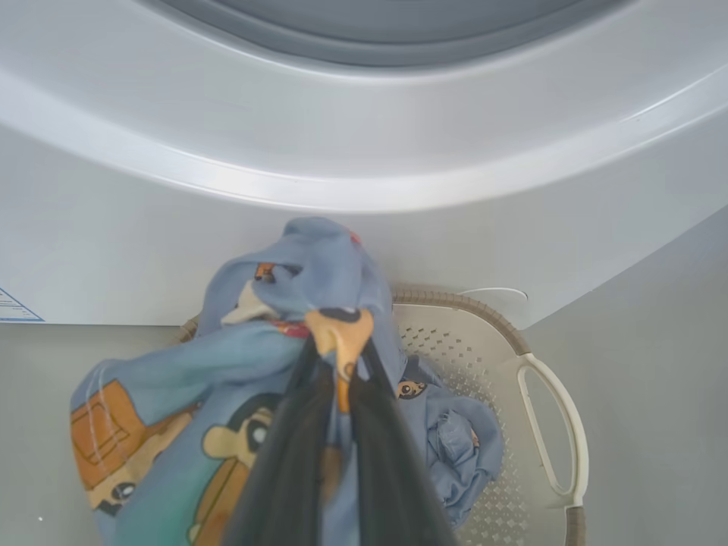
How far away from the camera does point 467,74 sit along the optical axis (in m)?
0.18

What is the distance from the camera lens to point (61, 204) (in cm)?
19.6

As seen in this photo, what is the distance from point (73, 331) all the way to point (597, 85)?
0.45 metres

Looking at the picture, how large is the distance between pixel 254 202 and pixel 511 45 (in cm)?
15.4

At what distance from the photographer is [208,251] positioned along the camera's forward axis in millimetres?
255

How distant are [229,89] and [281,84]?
0.079 ft

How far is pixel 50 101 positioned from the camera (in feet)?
0.50

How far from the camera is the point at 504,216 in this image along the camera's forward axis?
0.854ft

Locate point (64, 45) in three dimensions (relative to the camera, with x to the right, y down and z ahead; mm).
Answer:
(-119, -90, 137)

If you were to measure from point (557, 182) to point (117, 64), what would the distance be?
0.790 ft

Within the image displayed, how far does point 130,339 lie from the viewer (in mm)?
354

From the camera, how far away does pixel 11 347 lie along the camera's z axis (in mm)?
324

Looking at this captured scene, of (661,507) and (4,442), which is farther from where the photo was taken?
(661,507)

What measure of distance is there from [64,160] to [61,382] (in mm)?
252

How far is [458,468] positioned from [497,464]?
3.4cm

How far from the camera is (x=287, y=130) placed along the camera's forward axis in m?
0.19

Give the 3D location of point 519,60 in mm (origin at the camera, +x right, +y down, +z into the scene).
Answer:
(73, -100, 177)

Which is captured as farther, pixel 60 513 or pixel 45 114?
pixel 60 513

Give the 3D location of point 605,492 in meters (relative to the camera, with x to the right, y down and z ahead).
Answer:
(0.256, 0.234, 0.406)

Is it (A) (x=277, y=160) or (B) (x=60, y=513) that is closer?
(A) (x=277, y=160)

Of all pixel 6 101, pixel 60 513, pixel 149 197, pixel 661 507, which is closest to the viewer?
pixel 6 101

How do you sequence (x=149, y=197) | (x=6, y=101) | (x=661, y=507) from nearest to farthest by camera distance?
1. (x=6, y=101)
2. (x=149, y=197)
3. (x=661, y=507)

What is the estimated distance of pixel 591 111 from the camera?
203 millimetres
